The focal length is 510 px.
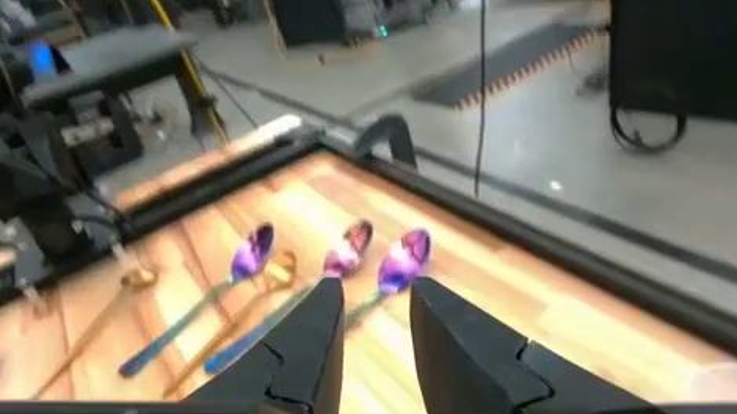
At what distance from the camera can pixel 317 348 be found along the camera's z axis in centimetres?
7.2

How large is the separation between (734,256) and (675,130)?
2.545 ft

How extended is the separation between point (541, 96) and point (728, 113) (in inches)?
33.81

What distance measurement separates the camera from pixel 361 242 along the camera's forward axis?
49.1cm

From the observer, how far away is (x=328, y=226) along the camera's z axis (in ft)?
1.882

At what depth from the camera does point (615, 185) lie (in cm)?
194.9

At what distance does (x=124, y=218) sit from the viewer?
651 millimetres

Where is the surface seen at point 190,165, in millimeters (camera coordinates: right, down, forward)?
(-280, -65, 782)

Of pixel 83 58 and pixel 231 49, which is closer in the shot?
pixel 83 58

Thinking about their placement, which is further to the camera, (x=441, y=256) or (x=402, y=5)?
(x=402, y=5)

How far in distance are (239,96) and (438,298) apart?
405.7cm

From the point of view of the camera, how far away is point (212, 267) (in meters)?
0.554

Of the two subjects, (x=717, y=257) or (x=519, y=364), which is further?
(x=717, y=257)

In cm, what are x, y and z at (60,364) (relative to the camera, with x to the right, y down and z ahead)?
(-29.5, 15.1, 46.4)

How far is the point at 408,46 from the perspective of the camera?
160.11 inches

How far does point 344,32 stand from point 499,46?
1507mm

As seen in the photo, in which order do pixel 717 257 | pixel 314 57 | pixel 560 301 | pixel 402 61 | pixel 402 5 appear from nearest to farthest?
pixel 560 301 → pixel 717 257 → pixel 402 61 → pixel 314 57 → pixel 402 5

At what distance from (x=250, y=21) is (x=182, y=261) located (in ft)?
17.355

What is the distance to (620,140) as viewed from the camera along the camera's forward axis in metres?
2.202

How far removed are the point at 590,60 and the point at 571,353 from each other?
3.030 meters

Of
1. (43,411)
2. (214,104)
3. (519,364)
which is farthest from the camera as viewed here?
(214,104)

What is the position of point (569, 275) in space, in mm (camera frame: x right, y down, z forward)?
(167, 57, 433)

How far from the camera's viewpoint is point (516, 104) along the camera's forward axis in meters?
2.740
